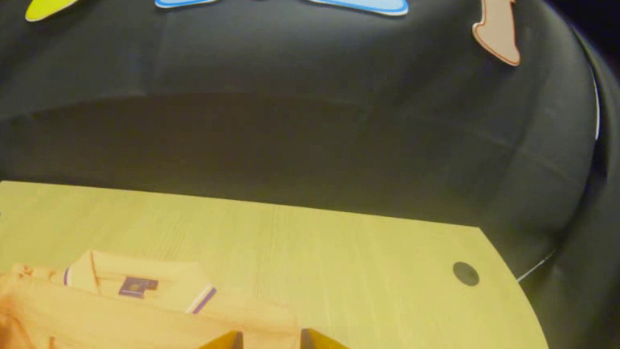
1. What depth would a depth sensor at the camera report for the shirt at x=100, y=338? (Unit: millimeters) No need to be exact. Format: JSON
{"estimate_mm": 118}
2. hey which is further back, the spot at pixel x=257, y=35 or the spot at pixel x=208, y=160
Format: JSON
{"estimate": "spot at pixel x=208, y=160"}
3. The spot at pixel x=299, y=138 closer than the spot at pixel x=98, y=315? Format: JSON
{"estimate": false}
